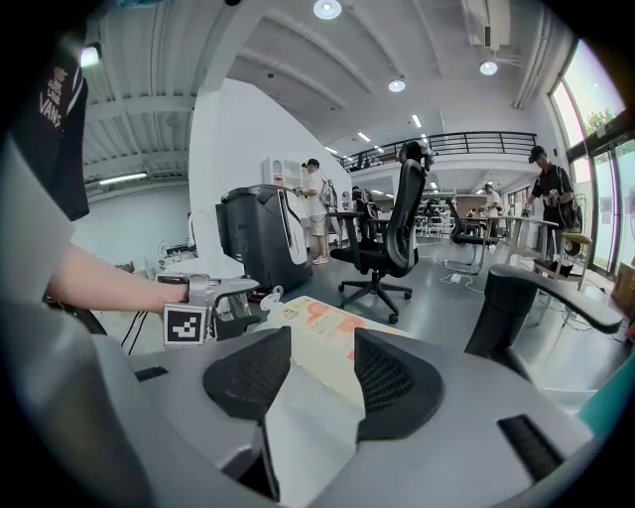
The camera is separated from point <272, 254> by 1.32 meters.
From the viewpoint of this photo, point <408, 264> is 0.86 meters away.
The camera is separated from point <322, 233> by 2.40 meters.
